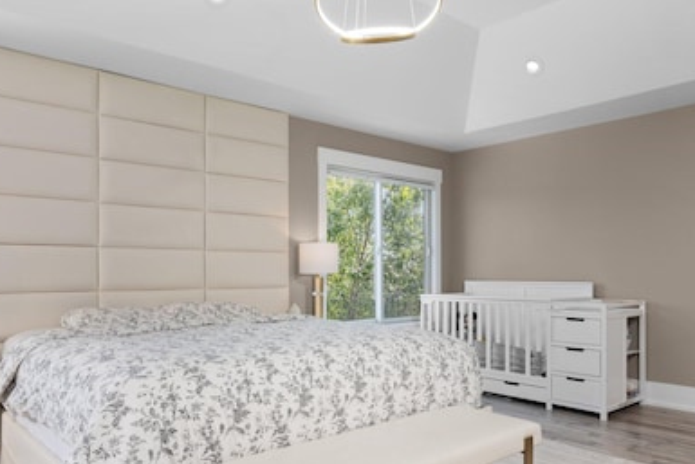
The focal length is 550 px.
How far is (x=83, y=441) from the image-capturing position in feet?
5.33

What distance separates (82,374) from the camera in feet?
6.41

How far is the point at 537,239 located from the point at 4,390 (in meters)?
4.47

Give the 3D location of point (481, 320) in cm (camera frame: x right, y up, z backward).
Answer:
(116, -78, -471)

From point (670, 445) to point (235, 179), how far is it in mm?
3449

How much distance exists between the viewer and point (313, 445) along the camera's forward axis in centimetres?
201

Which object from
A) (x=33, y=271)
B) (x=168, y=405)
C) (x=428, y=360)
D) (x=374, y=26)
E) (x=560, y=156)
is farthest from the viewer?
(x=560, y=156)

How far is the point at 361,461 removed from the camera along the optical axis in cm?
183

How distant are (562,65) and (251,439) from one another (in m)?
3.70

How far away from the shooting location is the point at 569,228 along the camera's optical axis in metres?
5.07

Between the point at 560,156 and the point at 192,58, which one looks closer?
the point at 192,58

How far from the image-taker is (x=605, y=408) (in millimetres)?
3892

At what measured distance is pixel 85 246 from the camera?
3472 mm

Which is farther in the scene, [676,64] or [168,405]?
[676,64]

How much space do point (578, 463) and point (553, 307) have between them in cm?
148

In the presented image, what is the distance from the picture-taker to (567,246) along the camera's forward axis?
200 inches

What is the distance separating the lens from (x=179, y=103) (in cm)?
394

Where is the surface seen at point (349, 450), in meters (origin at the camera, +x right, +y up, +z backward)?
(0.01, -0.80, -1.95)

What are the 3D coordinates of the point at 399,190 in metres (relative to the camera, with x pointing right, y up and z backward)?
(0.54, 0.41, -5.70)

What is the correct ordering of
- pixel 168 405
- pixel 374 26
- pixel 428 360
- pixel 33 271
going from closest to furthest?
pixel 168 405
pixel 428 360
pixel 33 271
pixel 374 26

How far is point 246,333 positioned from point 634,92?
3236 millimetres

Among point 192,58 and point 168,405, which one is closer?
point 168,405

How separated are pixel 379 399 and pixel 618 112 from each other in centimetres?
345
